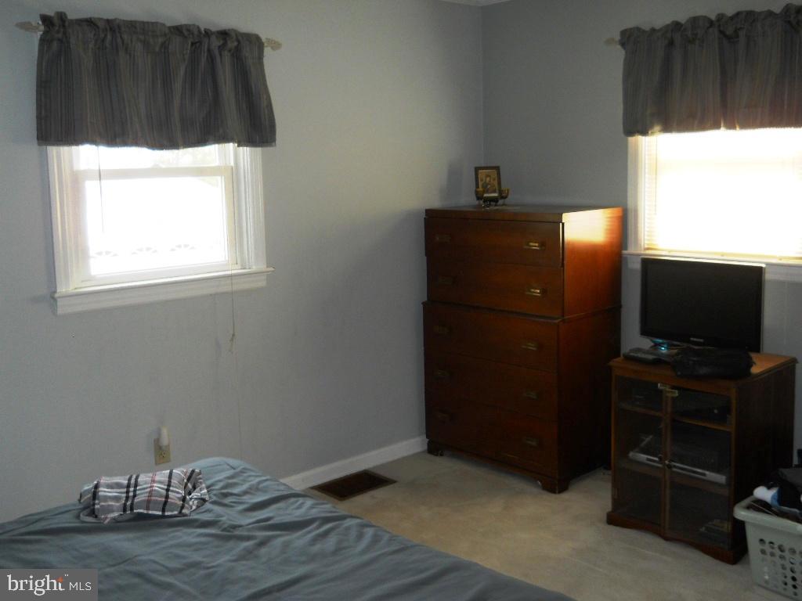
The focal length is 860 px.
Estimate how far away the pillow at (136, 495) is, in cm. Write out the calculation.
Edges: (78, 504), (207, 487)
Actual size ≈ 38.8 cm
Apparent size = sqrt((207 - 78)^2 + (504 - 487)^2) = 130 px
Distance = focal length * actual size / apparent size = 860 * 38.8 / 130 = 256.7 cm
